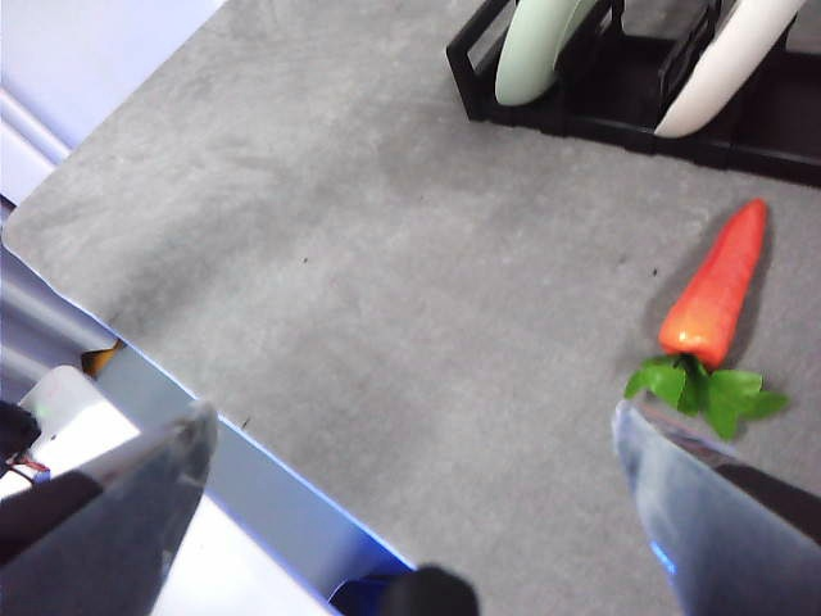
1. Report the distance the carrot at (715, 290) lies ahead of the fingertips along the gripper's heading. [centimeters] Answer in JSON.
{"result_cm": 21.7}
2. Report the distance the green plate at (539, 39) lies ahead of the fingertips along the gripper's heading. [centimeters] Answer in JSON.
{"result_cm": 33.0}
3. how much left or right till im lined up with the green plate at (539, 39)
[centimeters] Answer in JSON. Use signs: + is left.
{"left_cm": -8.4}
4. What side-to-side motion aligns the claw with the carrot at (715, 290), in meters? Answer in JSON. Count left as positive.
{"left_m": -0.180}
